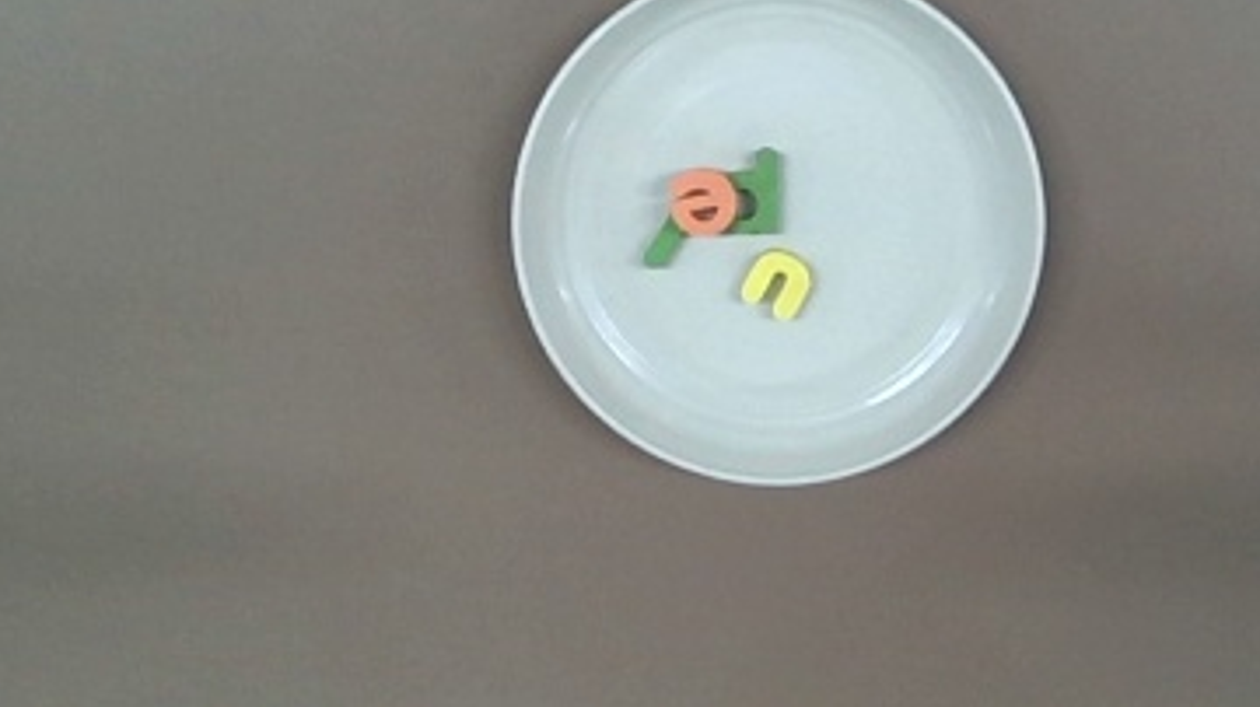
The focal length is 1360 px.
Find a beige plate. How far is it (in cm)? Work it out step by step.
Position in the image: (806, 411)
Opposite edges: (509, 222), (1044, 222)
Size in the image = 1044 - 509 = 535 px
True size ≈ 19.9 cm
Depth = focal length * true size / size in the image = 1360 * 19.9 / 535 = 50.6 cm
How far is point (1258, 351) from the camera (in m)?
0.538
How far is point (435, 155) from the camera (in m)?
0.523
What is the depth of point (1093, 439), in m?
0.548
